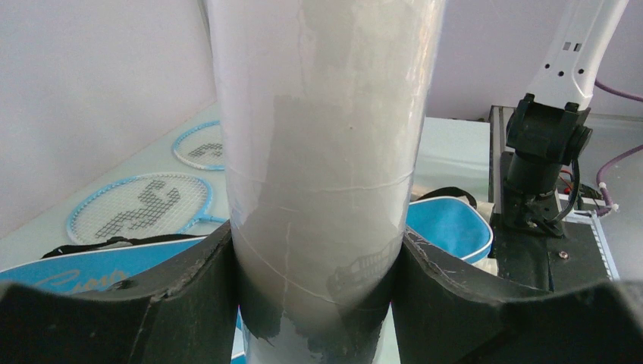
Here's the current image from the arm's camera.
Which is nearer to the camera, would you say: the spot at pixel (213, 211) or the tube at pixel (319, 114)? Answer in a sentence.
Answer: The nearer one is the tube at pixel (319, 114).
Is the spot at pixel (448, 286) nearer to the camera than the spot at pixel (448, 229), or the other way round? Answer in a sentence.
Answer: I'd say the spot at pixel (448, 286).
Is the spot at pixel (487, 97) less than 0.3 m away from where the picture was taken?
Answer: no
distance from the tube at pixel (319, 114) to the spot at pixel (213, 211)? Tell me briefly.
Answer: About 0.489 m apart.
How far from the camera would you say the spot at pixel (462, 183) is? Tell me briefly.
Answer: Close to 0.533 m.
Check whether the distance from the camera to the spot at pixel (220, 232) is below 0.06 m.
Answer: no
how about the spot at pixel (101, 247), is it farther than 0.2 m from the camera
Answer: yes
